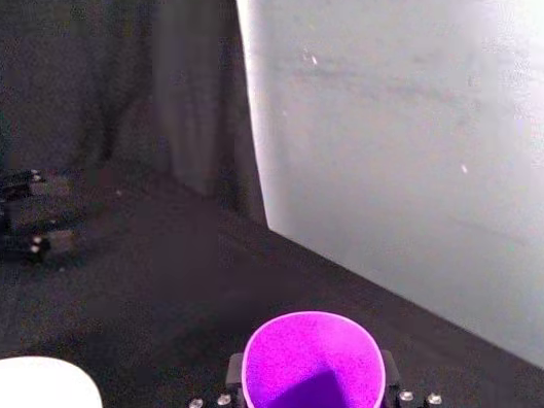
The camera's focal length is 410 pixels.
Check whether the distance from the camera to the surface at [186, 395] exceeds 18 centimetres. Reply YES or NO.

YES

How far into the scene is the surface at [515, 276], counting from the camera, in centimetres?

60.9 centimetres

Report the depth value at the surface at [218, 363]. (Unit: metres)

0.344 metres

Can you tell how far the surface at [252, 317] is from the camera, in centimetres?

39.2 centimetres

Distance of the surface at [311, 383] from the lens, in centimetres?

16.5 centimetres

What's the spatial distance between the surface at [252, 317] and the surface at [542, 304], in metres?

0.474 metres

